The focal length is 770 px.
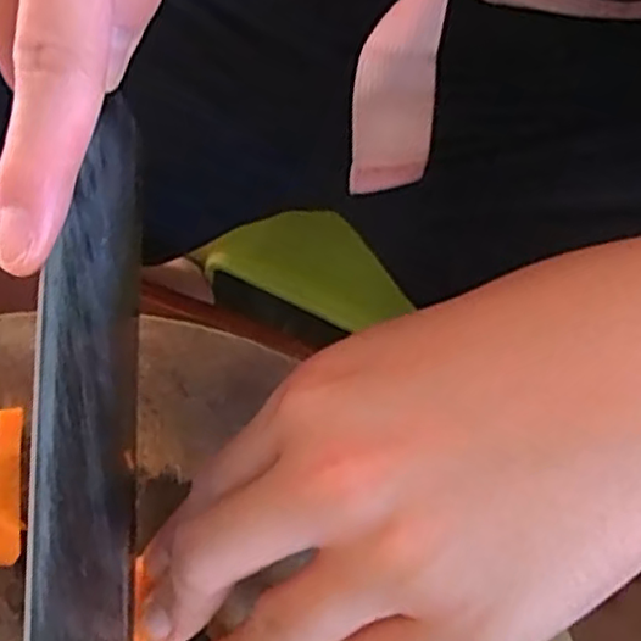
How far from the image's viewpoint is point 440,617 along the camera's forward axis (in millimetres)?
163

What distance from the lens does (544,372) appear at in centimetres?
16.2

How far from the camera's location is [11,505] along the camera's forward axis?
0.237 metres

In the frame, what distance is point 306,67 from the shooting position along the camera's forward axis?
0.367 m

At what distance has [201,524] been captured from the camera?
19.3 centimetres

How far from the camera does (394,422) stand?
167mm

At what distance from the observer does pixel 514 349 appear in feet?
0.547

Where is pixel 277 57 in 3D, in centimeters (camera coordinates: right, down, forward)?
(-2.2, -11.7, 36.5)

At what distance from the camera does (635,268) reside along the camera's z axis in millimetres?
171

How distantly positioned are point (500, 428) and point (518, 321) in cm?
2.5

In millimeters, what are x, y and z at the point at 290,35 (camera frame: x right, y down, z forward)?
(-15, -123, 355)

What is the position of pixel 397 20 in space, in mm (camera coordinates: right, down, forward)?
(27, -111, 308)

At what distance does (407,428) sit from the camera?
0.165 m
